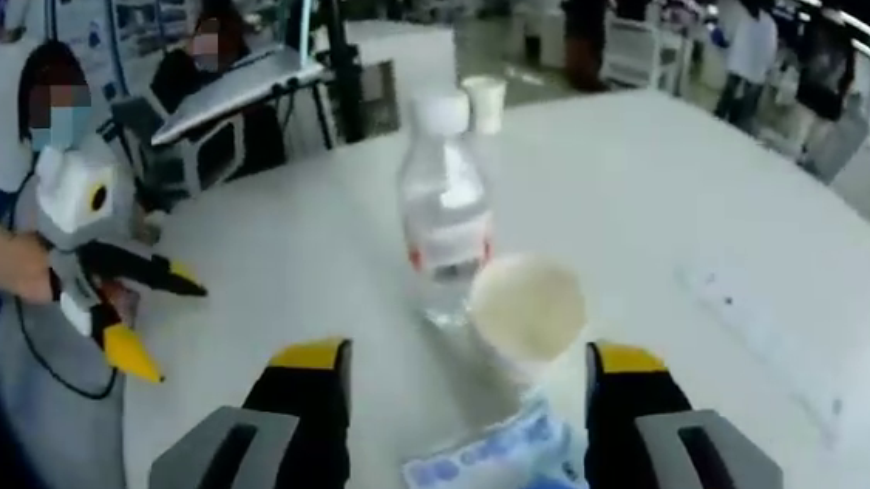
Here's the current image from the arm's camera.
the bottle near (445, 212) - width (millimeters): 50
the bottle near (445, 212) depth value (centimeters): 18
